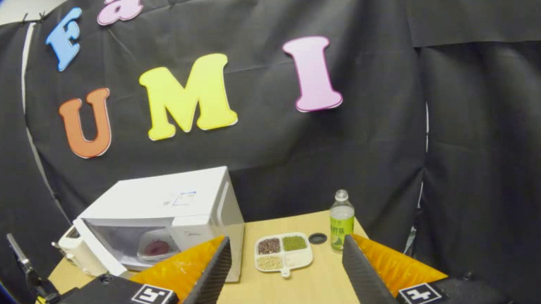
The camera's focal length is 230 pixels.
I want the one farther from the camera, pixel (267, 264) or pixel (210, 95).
pixel (210, 95)
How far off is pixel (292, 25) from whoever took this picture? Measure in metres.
0.688
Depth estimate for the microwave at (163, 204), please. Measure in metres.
0.477
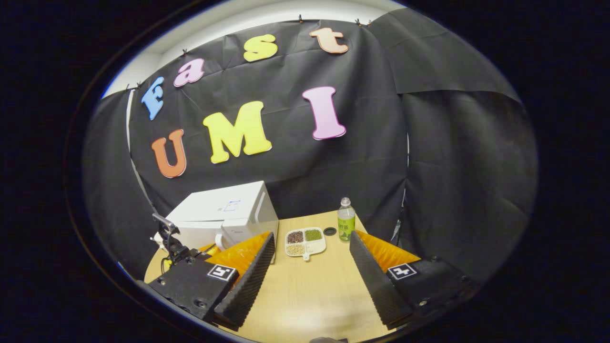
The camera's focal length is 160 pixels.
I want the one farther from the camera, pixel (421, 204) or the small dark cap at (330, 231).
pixel (421, 204)
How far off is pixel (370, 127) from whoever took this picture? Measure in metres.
0.704
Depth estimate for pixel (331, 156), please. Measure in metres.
0.746
